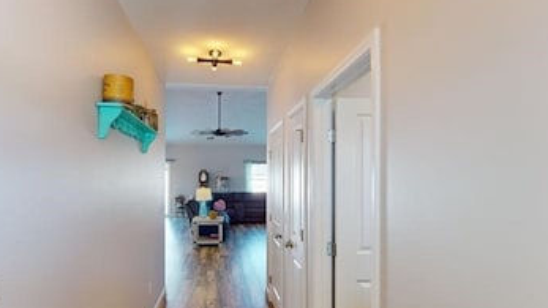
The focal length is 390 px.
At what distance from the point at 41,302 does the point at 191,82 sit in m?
3.73

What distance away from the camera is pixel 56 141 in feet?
5.17

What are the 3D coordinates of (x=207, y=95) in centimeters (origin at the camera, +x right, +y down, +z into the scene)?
(-114, -96, 651)

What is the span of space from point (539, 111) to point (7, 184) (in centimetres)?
143

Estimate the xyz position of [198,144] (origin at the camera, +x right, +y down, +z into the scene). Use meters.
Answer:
(-2.60, -0.30, 12.98)

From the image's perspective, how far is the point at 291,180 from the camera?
324 cm

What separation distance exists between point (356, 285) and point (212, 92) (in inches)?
173

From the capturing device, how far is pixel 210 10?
9.12 ft

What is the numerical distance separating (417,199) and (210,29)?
2406 millimetres

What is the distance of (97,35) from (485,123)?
2.00 m

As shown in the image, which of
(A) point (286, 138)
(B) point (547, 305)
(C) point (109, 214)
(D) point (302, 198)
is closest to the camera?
(B) point (547, 305)

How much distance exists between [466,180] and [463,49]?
0.32m

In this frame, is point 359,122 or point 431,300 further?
point 359,122

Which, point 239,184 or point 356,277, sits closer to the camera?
point 356,277

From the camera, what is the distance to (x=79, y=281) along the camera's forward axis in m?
1.79

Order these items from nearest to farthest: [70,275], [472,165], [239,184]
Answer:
[472,165]
[70,275]
[239,184]

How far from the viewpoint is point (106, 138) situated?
2.26 meters

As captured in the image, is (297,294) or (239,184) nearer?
(297,294)

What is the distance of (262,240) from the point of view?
907 cm

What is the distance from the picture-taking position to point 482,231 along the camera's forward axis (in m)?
0.93

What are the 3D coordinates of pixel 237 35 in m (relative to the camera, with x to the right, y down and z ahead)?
(-0.32, -0.97, 3.27)

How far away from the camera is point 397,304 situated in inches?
51.8

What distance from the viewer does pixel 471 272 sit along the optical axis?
38.0 inches
